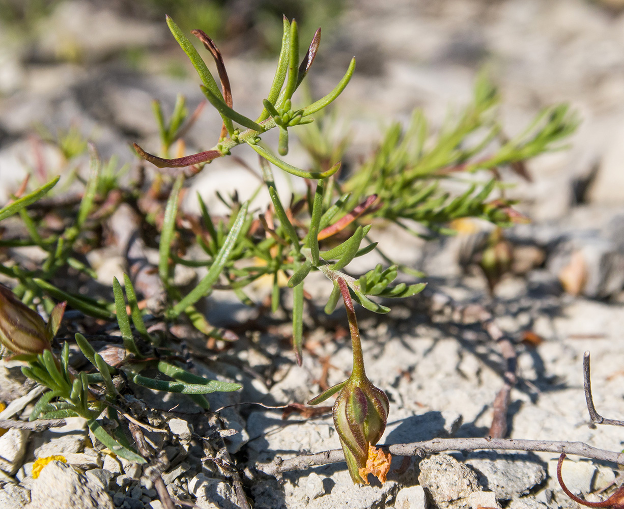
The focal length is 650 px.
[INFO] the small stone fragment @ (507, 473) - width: 0.7 centimetres
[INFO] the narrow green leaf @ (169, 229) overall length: 1.9 centimetres
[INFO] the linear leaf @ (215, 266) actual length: 2.1 centimetres
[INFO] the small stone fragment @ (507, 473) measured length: 1.2 centimetres
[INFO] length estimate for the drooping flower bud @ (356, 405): 2.8 centimetres
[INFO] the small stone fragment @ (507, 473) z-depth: 9.9 centimetres
